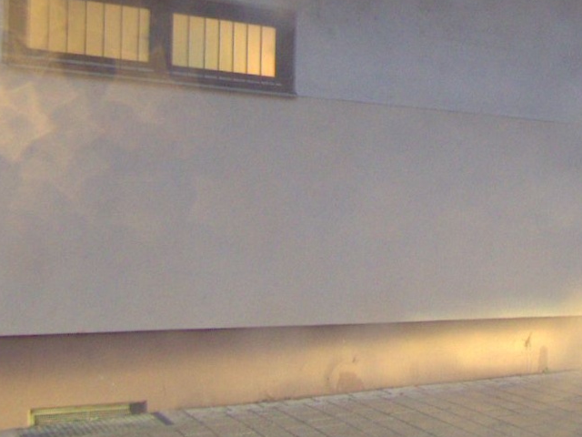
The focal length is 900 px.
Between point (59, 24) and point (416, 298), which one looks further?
point (416, 298)

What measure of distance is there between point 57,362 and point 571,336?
4823 mm

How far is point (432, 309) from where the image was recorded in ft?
26.3

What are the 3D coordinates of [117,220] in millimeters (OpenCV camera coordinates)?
(-1256, 14, 7013)

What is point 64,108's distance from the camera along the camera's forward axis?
6868 millimetres

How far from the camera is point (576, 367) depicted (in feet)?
27.9

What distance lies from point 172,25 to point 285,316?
2414mm

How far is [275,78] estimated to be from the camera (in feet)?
24.8

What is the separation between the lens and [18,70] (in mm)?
6751

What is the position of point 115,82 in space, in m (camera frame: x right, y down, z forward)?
(-1.27, -0.98, 7.00)

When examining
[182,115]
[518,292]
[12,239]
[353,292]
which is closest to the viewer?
[12,239]

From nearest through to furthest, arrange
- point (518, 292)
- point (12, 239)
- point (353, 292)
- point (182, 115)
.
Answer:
point (12, 239) → point (182, 115) → point (353, 292) → point (518, 292)

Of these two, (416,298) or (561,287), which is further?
(561,287)

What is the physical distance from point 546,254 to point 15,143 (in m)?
4.84

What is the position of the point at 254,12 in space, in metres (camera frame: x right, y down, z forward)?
(-0.28, -1.63, 7.52)

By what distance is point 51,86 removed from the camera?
270 inches

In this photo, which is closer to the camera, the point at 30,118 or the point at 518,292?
the point at 30,118

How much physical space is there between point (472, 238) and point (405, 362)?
127 centimetres

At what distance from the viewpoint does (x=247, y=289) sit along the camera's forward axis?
290 inches

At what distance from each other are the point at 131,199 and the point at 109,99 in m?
0.73

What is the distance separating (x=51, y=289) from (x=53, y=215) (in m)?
0.52

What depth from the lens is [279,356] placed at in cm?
748

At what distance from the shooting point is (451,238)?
8.12 m
